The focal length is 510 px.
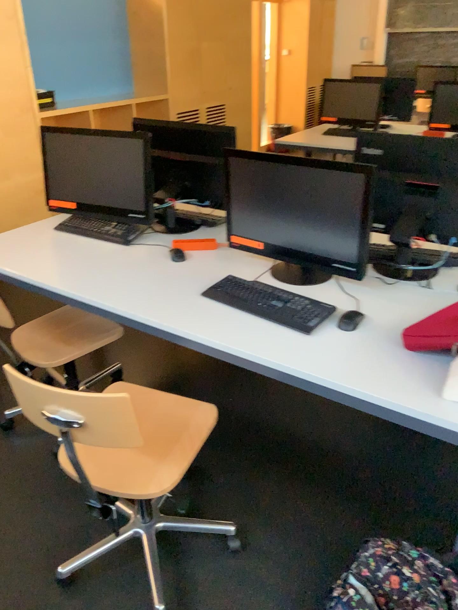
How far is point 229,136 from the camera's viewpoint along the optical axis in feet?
7.64

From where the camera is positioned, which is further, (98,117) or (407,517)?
(98,117)

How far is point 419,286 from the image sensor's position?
6.04 feet

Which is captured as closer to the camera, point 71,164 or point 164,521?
point 164,521

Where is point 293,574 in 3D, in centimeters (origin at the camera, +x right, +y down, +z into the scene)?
(21, 88, 162)

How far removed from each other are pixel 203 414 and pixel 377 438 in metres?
0.96

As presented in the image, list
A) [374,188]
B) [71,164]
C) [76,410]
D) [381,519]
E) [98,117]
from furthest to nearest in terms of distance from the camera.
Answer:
[98,117], [71,164], [374,188], [381,519], [76,410]

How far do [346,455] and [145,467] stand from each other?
3.22 ft

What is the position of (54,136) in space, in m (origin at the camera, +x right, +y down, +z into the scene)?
(-0.80, -0.75, 2.33)

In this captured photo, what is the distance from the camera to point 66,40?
4.36m

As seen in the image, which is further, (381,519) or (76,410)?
(381,519)

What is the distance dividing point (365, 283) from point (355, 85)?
331 centimetres

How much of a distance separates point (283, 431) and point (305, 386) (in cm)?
91

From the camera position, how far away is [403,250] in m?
1.94

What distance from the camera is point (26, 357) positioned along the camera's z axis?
6.77 ft

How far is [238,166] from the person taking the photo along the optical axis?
6.13 feet

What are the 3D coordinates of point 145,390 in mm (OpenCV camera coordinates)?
(-281, 316, 1729)

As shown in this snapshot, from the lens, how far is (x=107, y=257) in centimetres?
216

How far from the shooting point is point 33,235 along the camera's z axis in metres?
2.38

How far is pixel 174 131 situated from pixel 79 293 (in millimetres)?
988

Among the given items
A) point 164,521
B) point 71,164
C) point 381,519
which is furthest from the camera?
point 71,164

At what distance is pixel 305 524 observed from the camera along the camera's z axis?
5.87 feet

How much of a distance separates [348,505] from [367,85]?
3.83 m
